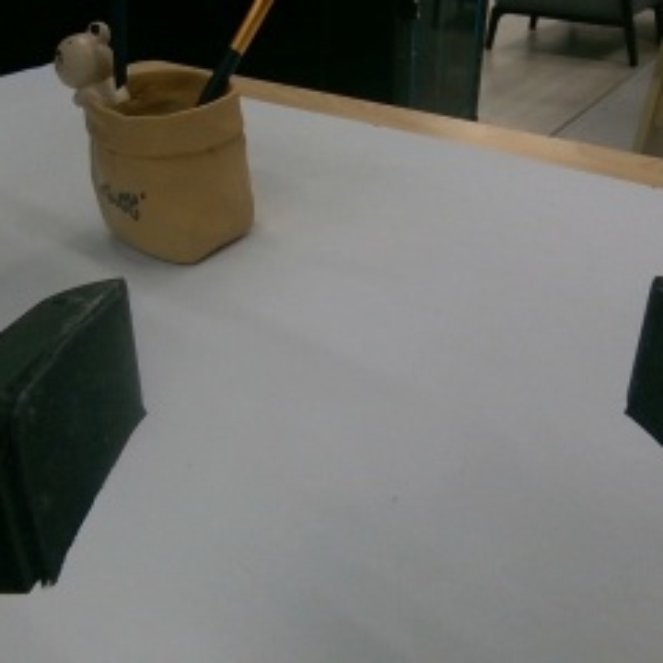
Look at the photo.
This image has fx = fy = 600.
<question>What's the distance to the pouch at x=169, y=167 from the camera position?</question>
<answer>27.2 cm</answer>
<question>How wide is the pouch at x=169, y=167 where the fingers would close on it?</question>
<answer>7.7 cm</answer>
